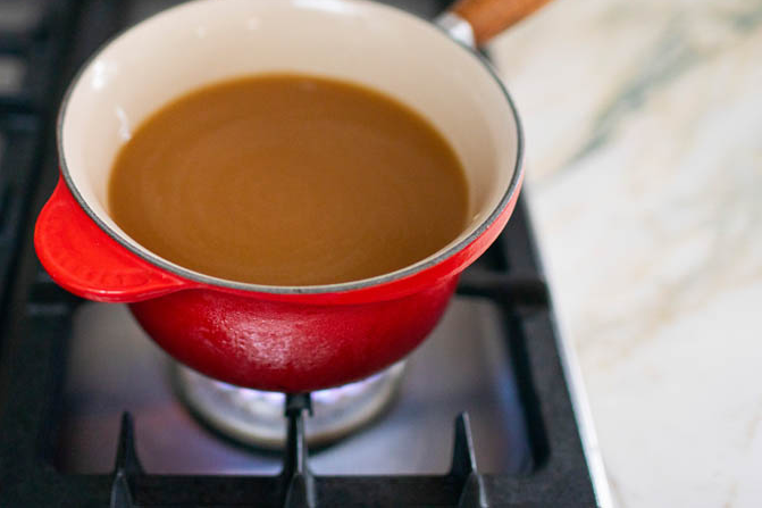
what length is the brown liquid
(Unit: centimeters)
I'd guess 17 cm.
How long does the burner cap measure from end to end in centimeters?
Around 9 cm long.
Is the brown liquid or is the pot rim the farther one from the camera?
The brown liquid is the more distant one.
Compute the depth of the burner cap in camera coordinates. (Unit: centimeters)
Maybe 63 cm.
